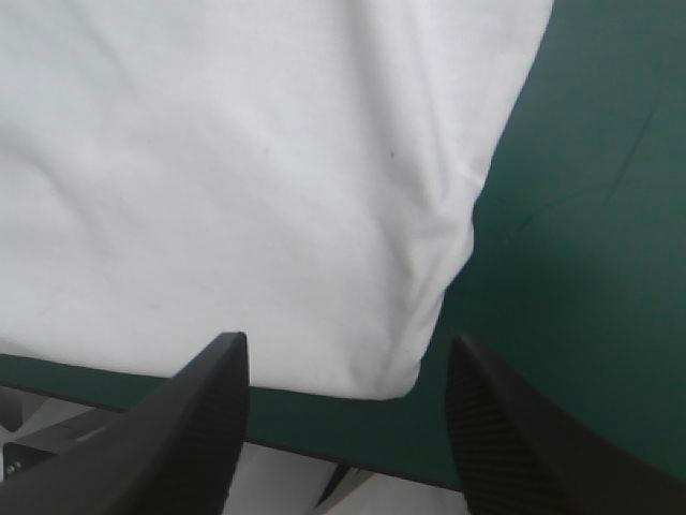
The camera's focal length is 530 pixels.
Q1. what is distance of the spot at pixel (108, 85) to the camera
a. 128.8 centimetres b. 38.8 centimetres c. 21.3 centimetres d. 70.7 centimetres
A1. c

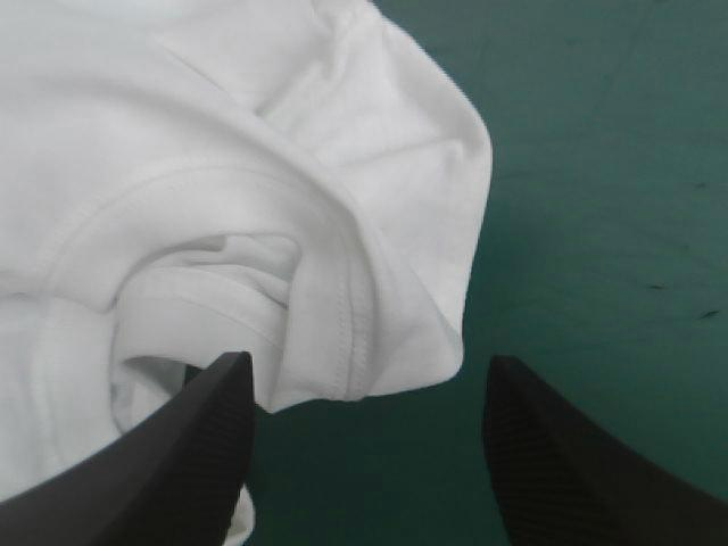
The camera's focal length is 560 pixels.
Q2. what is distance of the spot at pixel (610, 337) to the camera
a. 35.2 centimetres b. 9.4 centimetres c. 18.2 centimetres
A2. c

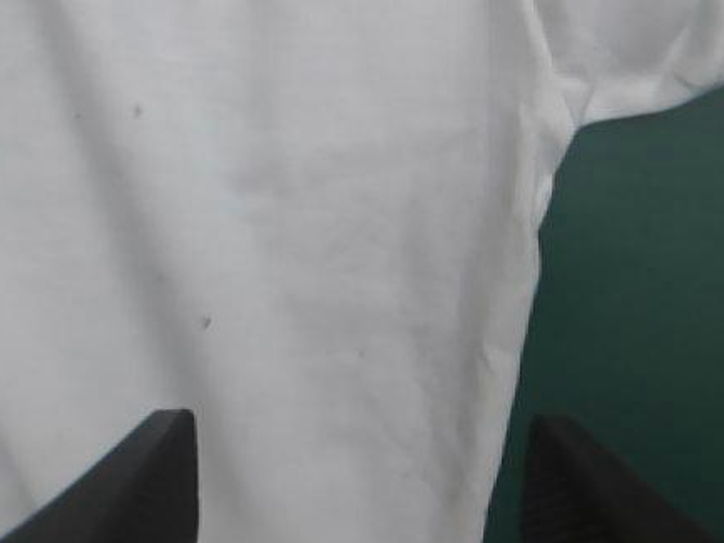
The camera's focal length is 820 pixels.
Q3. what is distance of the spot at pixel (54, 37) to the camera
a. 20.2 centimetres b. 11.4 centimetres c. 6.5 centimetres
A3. a

